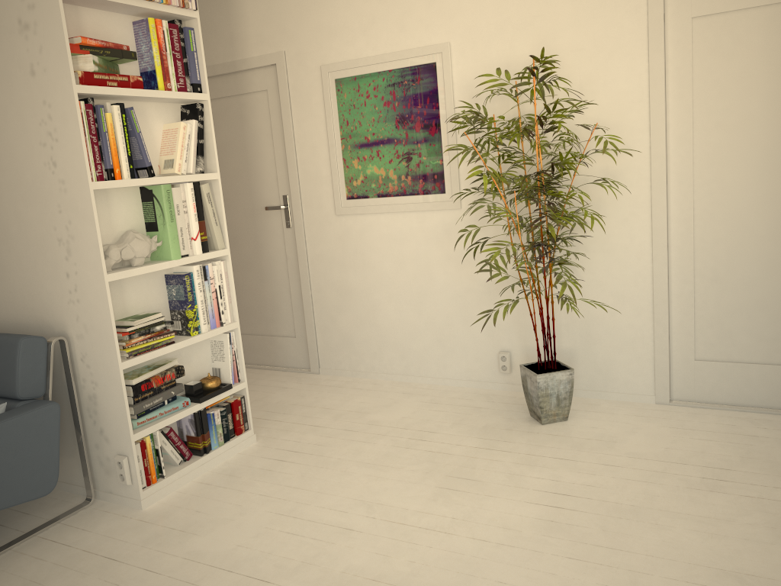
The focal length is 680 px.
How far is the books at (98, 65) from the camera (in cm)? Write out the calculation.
Edge pixels: (72, 61), (118, 65)
True span ≈ 18.3 cm
Span in the image = √((118 - 72)² + (65 - 61)²) = 46 px
Depth = focal length × true span / span in the image = 680 × 18.3 / 46 = 270.5 cm
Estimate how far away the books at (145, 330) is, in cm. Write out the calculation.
Edge pixels: (117, 337), (165, 324)
True span ≈ 21.4 cm
Span in the image = √((165 - 117)² + (337 - 324)²) = 50 px
Depth = focal length × true span / span in the image = 680 × 21.4 / 50 = 291.0 cm
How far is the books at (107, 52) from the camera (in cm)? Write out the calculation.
Edge pixels: (70, 50), (137, 58)
True span ≈ 26.7 cm
Span in the image = √((137 - 70)² + (58 - 50)²) = 67 px
Depth = focal length × true span / span in the image = 680 × 26.7 / 67 = 271.0 cm
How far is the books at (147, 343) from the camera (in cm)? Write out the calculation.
Edge pixels: (120, 352), (174, 334)
True span ≈ 24.1 cm
Span in the image = √((174 - 120)² + (352 - 334)²) = 57 px
Depth = focal length × true span / span in the image = 680 × 24.1 / 57 = 287.5 cm
